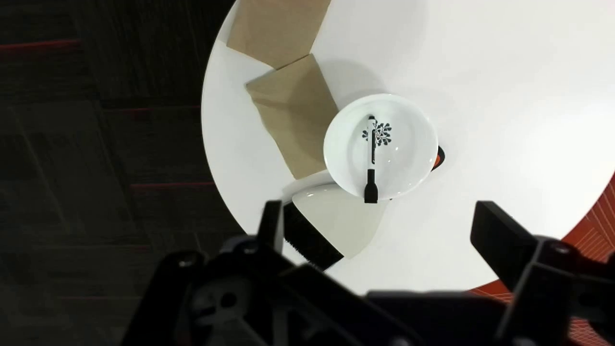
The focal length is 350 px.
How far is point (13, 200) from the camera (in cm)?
154.3
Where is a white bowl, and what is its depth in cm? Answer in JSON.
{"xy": [406, 154], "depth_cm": 49.7}
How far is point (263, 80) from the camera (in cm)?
48.4
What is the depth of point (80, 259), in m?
1.665
